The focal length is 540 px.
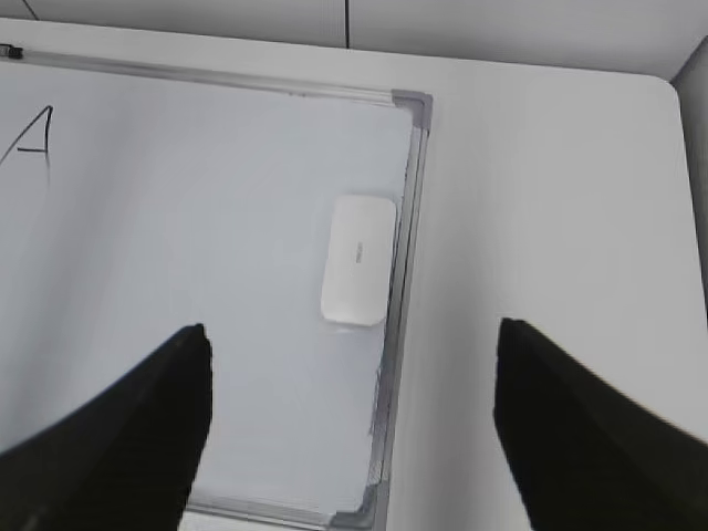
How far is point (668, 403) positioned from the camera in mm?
478

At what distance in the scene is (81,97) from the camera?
2.026 ft

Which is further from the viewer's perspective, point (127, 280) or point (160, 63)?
point (160, 63)

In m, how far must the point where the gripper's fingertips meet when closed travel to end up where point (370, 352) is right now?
0.384

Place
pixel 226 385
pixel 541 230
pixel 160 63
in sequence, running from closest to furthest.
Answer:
pixel 226 385 < pixel 541 230 < pixel 160 63

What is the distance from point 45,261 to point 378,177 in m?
0.343

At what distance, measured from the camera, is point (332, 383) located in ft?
1.600

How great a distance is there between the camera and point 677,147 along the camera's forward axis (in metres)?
0.580

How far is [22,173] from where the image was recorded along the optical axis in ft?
1.903

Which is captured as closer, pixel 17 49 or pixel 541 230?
pixel 541 230

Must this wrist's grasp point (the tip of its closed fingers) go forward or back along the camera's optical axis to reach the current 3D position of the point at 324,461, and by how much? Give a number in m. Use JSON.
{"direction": "forward", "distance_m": 0.342}

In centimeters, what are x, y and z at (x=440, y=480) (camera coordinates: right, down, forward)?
(7.1, 19.8, 46.0)

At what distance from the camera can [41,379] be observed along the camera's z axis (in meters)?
0.495

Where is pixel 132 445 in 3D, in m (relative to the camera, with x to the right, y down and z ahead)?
(-0.033, 0.029, 0.079)

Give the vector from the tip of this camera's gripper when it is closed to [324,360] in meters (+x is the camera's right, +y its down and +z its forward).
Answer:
(-0.028, 0.079, 0.375)

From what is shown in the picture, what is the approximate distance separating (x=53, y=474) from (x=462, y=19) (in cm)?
62.7

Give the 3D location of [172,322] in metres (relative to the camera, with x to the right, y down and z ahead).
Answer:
(-0.174, 0.073, 0.513)

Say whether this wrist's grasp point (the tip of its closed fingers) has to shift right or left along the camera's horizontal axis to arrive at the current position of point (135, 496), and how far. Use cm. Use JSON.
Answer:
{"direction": "left", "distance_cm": 3.2}

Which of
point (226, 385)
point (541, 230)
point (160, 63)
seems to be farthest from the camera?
point (160, 63)

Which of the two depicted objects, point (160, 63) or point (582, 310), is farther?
point (160, 63)

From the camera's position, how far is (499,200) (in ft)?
1.836

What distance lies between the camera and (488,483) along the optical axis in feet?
1.503

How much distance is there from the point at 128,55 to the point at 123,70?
22mm

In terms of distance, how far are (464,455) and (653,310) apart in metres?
0.224

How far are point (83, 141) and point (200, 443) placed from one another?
571mm

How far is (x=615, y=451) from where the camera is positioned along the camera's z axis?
0.239 ft

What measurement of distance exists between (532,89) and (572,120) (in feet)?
0.187
